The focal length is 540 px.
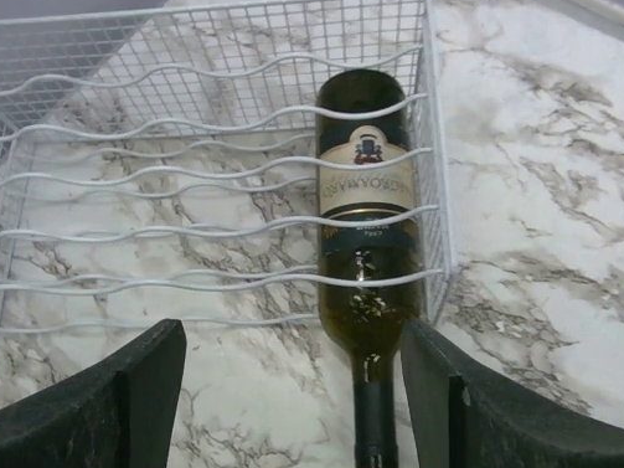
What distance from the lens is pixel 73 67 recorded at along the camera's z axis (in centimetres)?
55.4

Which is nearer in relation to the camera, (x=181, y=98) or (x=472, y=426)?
(x=472, y=426)

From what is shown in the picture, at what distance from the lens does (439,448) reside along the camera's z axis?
0.338 ft

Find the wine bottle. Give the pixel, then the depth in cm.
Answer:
(364,210), 37.6 cm

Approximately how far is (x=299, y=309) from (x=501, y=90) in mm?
277

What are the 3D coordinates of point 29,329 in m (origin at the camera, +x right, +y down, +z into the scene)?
(-0.236, 0.080, 0.444)

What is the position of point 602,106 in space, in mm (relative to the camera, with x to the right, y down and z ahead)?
(261, -115, 487)

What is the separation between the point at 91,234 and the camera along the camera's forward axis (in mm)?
483

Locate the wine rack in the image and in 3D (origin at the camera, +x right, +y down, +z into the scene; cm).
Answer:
(158,36), at (-16.0, -20.4, 56.8)

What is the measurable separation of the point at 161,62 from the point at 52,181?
0.16m

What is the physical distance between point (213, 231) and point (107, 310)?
11.2 centimetres

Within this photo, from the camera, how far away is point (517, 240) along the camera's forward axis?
1.454 ft

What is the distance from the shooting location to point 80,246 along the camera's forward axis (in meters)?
0.48

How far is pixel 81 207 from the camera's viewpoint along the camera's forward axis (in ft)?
1.62

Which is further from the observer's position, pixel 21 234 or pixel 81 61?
pixel 81 61

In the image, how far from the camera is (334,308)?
1.211 ft

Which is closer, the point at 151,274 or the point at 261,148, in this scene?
the point at 151,274

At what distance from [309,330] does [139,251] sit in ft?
0.55

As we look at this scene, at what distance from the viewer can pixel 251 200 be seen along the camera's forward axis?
48.0cm
